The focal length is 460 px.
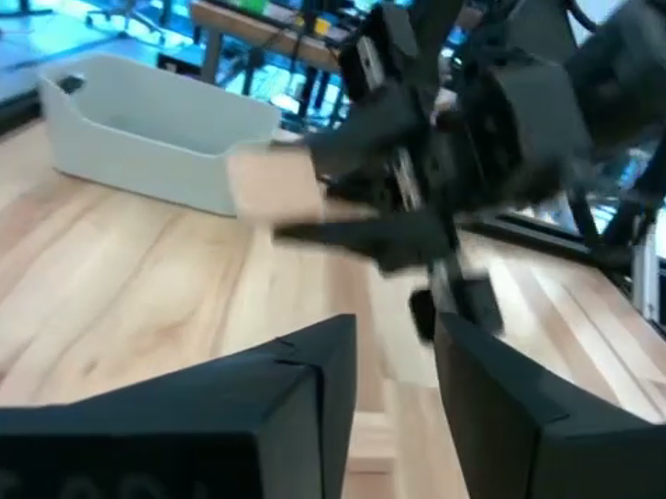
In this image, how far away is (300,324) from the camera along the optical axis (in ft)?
1.109

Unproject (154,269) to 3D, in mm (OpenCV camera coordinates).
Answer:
(-131, 15, 340)

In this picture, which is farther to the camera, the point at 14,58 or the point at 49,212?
the point at 14,58

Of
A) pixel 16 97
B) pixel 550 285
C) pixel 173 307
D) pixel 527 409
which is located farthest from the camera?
pixel 550 285

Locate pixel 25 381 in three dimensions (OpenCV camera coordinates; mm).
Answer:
(-156, 67, 235)

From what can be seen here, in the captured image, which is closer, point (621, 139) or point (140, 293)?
point (621, 139)

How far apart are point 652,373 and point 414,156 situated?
373 mm

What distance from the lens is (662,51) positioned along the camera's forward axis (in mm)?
197

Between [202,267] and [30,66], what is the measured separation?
3.117 meters

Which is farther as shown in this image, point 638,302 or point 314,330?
point 638,302

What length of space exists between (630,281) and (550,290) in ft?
0.501

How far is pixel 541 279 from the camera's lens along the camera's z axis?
53.7 cm

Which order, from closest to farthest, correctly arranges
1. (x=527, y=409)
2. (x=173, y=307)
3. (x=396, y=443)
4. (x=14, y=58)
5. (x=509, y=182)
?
(x=527, y=409), (x=509, y=182), (x=396, y=443), (x=173, y=307), (x=14, y=58)

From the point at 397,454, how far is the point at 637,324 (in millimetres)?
408

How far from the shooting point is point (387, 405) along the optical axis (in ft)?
0.966

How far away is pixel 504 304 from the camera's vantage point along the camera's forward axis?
458 mm

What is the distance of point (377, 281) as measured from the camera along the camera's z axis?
0.421 m

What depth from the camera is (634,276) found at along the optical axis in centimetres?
56.5

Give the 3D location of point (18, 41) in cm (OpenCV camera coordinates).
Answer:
(-200.2, -132.9, 298.6)

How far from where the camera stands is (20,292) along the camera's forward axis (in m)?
0.284

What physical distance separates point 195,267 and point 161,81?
0.780 feet

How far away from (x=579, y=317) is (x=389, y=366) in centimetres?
28.1

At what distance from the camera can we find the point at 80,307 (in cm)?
28.8
